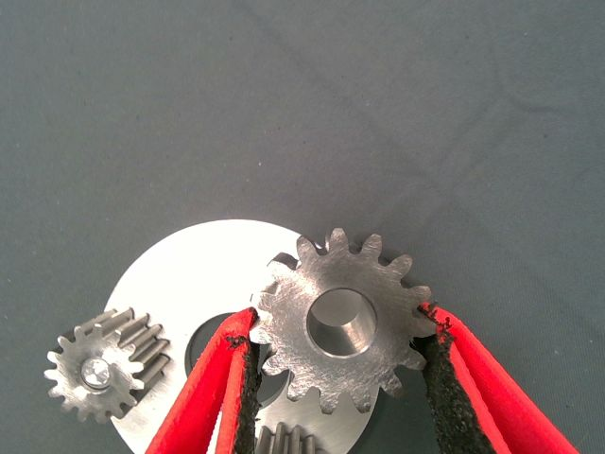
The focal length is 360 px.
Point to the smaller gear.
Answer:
(339, 322)

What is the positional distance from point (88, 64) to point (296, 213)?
0.126 metres

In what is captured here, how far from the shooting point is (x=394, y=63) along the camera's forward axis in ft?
0.579

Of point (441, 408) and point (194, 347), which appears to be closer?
point (441, 408)

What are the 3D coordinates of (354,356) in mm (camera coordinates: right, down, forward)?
(10, 29, 79)

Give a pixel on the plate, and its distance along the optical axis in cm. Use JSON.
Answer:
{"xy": [188, 275], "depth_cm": 17.1}

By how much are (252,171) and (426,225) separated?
89mm

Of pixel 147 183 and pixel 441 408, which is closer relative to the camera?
pixel 441 408

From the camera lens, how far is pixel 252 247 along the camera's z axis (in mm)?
171

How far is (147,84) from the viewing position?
0.177 metres

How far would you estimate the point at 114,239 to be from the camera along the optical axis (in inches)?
7.03

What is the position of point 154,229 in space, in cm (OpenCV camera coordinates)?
(-7.6, 0.4, 17.8)

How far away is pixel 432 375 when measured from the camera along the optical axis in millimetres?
79

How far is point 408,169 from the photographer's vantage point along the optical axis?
17.7 centimetres

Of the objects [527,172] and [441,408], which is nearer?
[441,408]

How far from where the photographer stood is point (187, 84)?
0.580 ft

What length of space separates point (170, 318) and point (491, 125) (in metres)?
0.180

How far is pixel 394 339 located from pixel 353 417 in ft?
0.383

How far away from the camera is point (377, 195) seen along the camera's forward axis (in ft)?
0.581
